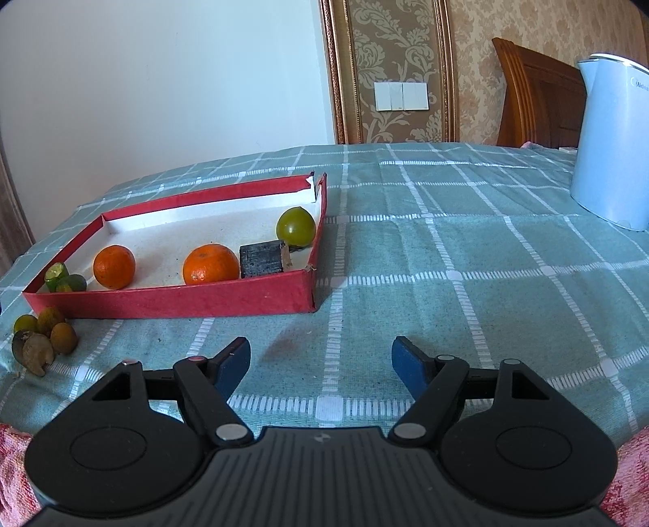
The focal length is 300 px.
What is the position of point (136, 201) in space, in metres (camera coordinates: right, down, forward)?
(-0.359, -0.135, 0.501)

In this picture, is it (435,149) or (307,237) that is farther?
(435,149)

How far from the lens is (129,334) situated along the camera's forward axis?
20.1 cm

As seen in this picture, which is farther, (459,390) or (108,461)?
(459,390)

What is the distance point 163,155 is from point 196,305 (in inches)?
33.03

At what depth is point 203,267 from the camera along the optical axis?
20.9cm

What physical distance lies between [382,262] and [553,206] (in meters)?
0.274

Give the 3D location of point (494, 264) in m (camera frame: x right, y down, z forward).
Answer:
(0.144, -0.005, 0.224)

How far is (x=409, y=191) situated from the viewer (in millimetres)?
365

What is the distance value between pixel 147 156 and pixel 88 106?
0.299 m

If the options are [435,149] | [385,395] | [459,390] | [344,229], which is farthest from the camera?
[435,149]

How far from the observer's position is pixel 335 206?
34.6 cm

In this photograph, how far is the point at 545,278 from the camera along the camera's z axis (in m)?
0.200

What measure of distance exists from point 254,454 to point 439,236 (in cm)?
26.2

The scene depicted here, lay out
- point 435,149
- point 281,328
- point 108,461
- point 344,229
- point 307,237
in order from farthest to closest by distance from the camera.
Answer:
point 435,149, point 344,229, point 307,237, point 281,328, point 108,461

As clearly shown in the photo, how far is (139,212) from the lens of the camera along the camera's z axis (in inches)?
14.00

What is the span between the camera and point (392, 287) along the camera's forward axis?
0.710ft

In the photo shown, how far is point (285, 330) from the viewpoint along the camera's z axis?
192mm

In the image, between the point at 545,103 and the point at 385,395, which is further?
the point at 545,103

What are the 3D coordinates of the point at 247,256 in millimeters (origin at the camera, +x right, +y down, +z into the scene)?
(-51, -10, 207)

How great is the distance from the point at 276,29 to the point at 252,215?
738 millimetres

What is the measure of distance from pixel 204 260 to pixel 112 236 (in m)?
0.262

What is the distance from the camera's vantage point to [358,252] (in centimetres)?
26.0
